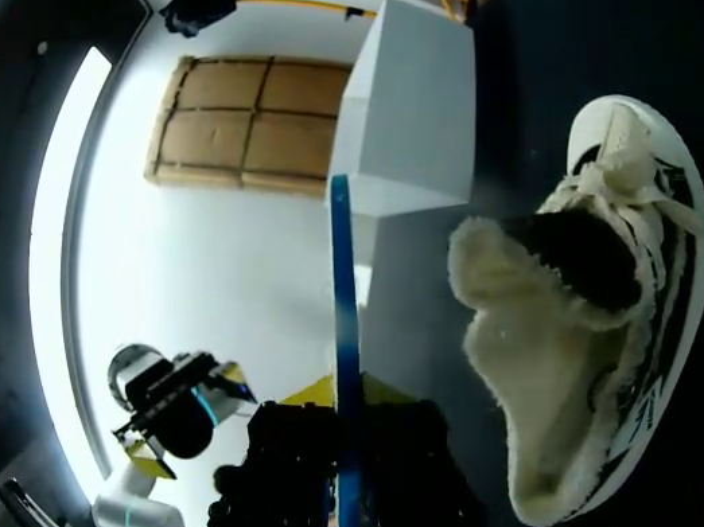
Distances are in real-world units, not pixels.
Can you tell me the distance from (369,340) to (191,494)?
2035 mm

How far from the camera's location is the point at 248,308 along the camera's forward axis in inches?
56.91

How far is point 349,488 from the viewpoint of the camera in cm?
7.3

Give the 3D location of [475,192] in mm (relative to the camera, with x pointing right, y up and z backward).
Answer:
(145, 84, -307)

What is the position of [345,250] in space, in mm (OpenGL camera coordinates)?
(-2, 5, -101)

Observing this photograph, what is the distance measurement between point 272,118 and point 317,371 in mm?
1413

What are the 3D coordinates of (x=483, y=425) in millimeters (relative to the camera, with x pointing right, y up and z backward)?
(129, -156, -223)

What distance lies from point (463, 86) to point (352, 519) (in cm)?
42.1

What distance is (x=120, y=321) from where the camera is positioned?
4.181 feet

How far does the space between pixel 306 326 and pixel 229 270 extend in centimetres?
51.1

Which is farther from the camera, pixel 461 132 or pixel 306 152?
pixel 306 152

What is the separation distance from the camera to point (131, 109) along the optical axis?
123.4cm

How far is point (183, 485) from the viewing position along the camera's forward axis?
1.30 m

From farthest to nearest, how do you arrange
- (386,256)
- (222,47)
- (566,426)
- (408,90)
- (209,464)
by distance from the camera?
(209,464), (222,47), (386,256), (408,90), (566,426)

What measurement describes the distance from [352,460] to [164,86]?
81.47 inches

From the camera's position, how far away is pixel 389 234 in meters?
0.60

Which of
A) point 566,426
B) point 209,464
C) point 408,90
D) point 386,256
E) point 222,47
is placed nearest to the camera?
point 566,426

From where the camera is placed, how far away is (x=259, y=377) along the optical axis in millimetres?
1480

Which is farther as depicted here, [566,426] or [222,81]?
[222,81]

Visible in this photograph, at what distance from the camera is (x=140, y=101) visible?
1242mm

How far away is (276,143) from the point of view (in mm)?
1310

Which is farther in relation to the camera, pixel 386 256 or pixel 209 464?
pixel 209 464

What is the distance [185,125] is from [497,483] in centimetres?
173.4
